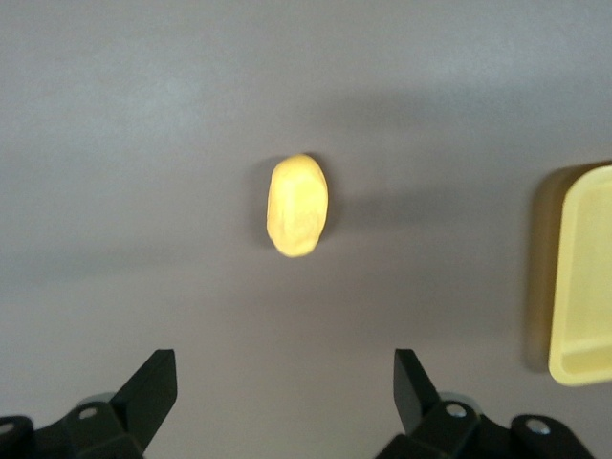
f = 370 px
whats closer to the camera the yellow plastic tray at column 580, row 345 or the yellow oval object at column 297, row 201 the yellow oval object
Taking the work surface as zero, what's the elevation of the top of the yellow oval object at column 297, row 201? about 49 millimetres
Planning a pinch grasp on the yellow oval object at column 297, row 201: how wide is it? about 50 millimetres
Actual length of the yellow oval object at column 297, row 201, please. about 88 millimetres
